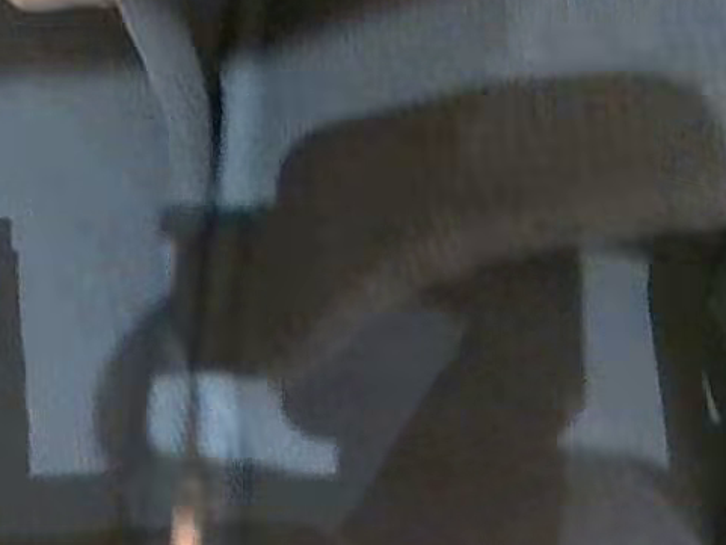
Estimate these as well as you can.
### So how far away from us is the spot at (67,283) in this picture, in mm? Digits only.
127

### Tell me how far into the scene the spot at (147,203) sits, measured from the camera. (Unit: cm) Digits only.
12.9

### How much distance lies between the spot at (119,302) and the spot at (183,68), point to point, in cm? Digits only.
3.2

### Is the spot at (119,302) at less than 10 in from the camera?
yes

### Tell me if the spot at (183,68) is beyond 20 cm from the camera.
no

